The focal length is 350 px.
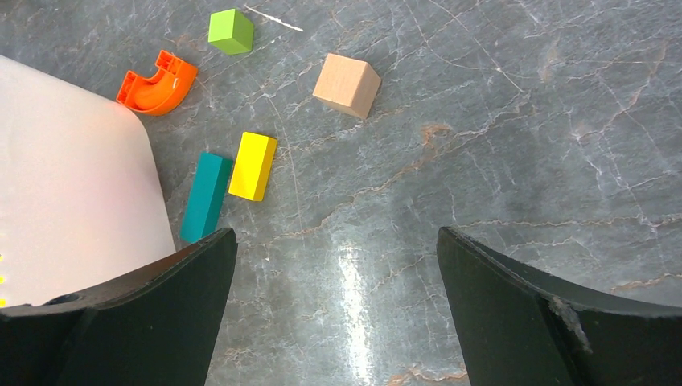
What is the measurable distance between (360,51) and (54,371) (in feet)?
0.791

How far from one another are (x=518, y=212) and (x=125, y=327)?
0.197 metres

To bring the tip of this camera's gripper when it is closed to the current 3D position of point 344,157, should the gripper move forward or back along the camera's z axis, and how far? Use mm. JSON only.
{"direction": "forward", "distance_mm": 98}

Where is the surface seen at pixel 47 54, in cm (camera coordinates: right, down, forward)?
(-35.4, -17.0, 41.8)

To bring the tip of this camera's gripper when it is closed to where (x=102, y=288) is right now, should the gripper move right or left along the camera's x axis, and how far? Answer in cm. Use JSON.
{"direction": "left", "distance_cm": 5.7}

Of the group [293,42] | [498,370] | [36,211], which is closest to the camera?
[498,370]

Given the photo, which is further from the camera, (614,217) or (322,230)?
(322,230)

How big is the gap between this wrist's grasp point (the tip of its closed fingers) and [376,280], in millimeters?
94

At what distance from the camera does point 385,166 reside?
23.5cm

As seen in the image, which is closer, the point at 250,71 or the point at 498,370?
the point at 498,370

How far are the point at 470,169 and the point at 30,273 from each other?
0.256 metres

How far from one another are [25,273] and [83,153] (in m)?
0.099

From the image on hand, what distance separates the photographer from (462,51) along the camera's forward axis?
220mm

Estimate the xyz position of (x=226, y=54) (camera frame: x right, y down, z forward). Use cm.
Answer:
(-9.8, -12.2, 30.1)

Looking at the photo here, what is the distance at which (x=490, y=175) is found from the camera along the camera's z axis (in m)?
0.208

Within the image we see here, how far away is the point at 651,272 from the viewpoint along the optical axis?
174 millimetres

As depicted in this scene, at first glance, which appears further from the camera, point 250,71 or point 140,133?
point 140,133

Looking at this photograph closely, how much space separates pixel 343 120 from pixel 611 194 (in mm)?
166

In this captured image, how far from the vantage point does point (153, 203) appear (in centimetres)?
29.9

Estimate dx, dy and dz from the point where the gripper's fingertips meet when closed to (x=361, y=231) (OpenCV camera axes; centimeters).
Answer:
(1.6, 0.8, 8.9)

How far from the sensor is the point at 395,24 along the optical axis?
0.240 metres

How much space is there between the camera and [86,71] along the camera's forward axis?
0.384 meters

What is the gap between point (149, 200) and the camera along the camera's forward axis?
0.294 metres

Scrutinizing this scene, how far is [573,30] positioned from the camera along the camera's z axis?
0.196m

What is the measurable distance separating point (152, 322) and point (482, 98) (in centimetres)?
20.7

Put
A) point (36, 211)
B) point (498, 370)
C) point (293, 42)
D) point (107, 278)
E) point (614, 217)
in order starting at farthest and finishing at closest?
1. point (293, 42)
2. point (107, 278)
3. point (36, 211)
4. point (614, 217)
5. point (498, 370)

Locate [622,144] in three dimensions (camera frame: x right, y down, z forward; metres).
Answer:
(0.151, -0.027, 0.183)
